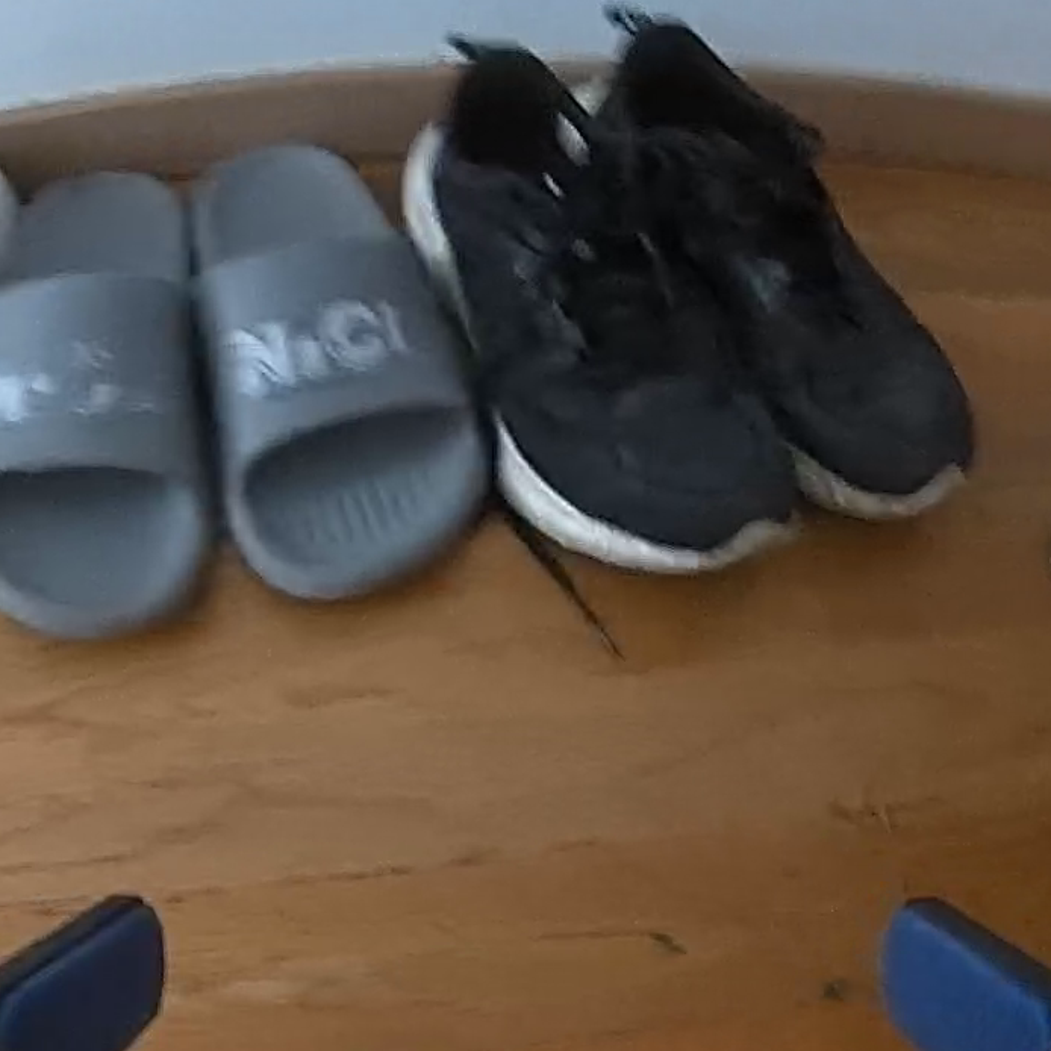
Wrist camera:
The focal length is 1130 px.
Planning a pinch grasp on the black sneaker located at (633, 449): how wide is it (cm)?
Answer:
~8.7 centimetres
